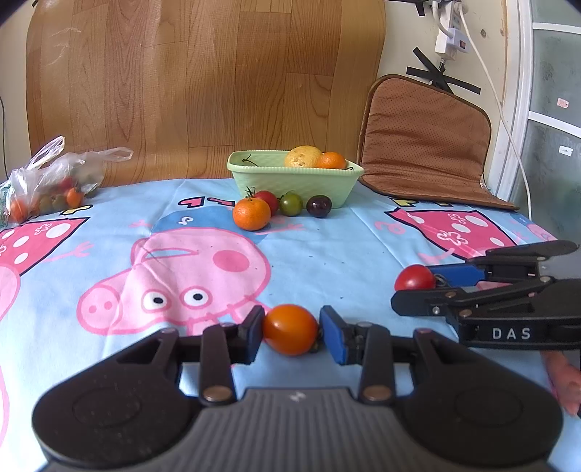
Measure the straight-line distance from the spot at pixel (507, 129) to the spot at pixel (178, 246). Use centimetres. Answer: ~59.4 cm
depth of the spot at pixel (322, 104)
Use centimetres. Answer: ~45.7 cm
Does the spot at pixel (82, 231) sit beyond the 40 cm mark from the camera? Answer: No
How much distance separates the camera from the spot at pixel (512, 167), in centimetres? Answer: ~51.8 cm
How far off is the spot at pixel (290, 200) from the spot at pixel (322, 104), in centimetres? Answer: ~27.3 cm
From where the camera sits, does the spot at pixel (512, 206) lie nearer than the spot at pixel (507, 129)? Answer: No
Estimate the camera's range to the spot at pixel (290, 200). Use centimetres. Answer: ~30.3 cm
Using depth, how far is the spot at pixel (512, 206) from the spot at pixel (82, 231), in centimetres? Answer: ~74.8 cm
